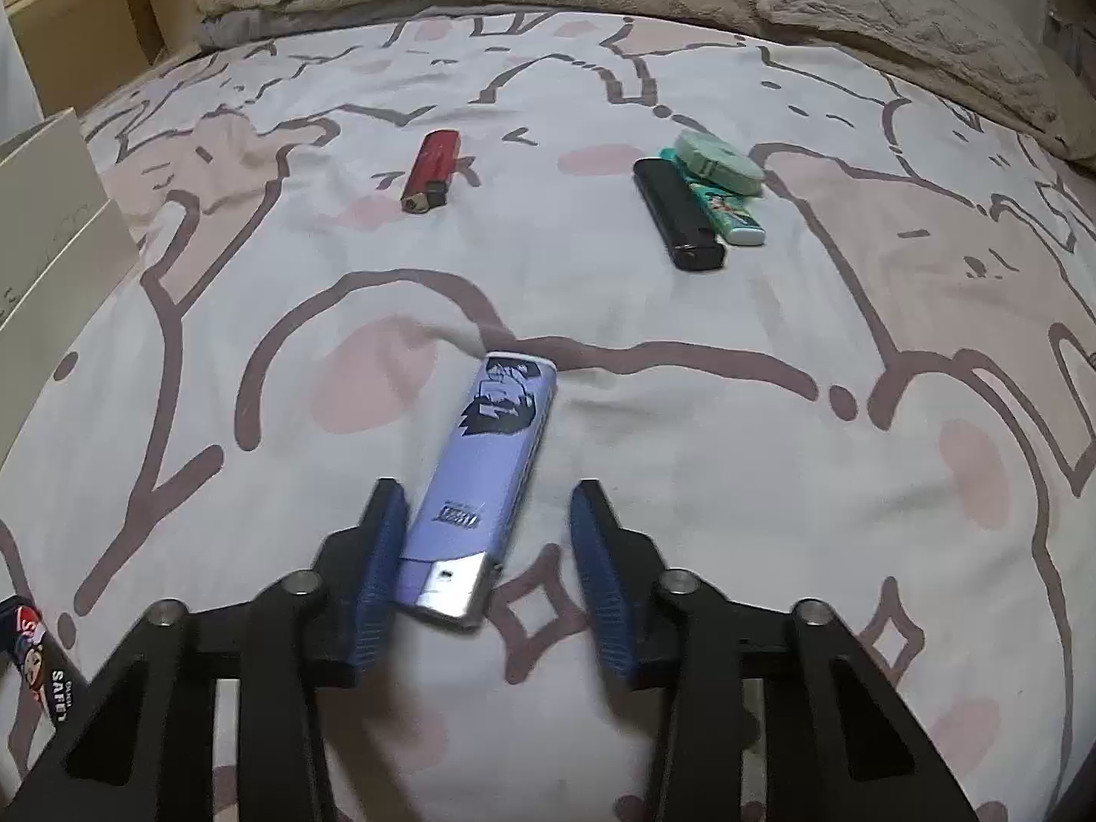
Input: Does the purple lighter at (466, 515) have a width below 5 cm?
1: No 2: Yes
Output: 2
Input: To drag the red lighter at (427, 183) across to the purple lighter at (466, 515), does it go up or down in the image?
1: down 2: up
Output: 1
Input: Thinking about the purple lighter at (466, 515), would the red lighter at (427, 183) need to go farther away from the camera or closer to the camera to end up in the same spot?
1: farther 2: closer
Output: 2
